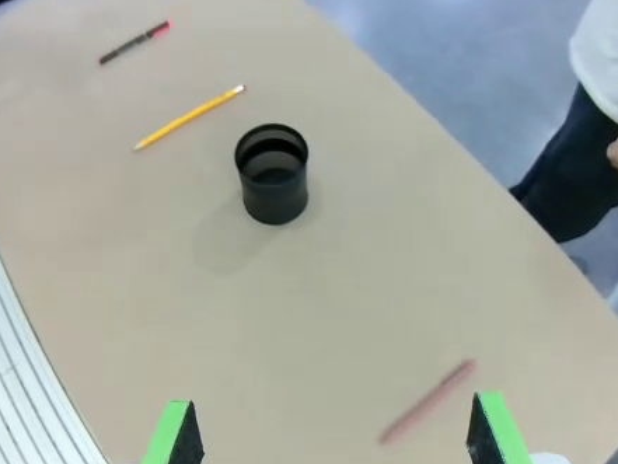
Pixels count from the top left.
Prompt: Which lies at the greater depth: the spot at (301,431) or the spot at (328,119)?
Response: the spot at (328,119)

Prompt: I'm wondering how far the spot at (328,119) is from the spot at (44,133).
Response: 42.8 cm

Prompt: Looking at this photo, what's the depth of the spot at (104,136)?
Response: 68.9 cm

Prompt: Is the spot at (44,133) out past 140 cm from the camera?
Response: nope

